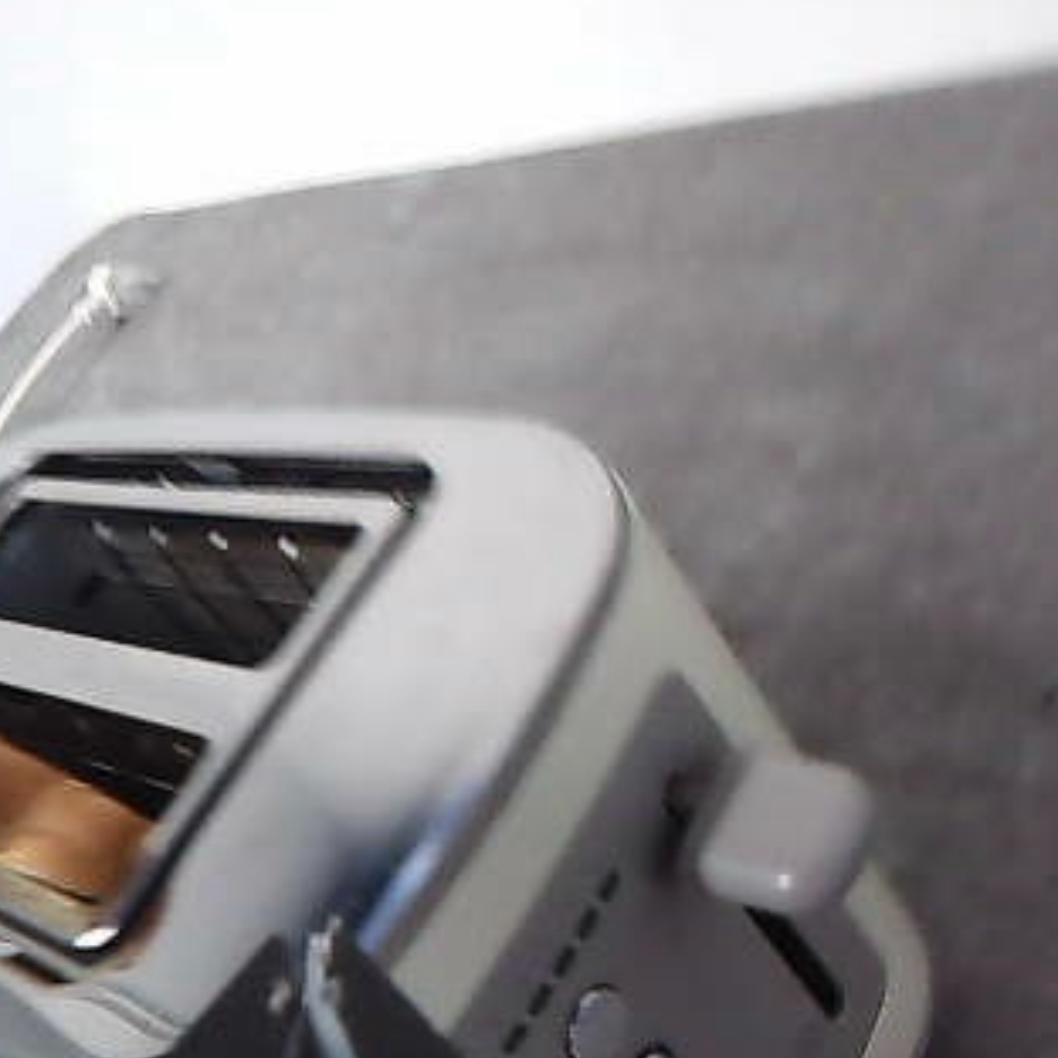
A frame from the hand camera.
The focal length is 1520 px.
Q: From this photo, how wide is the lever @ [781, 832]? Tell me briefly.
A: Maybe 2.5 cm.
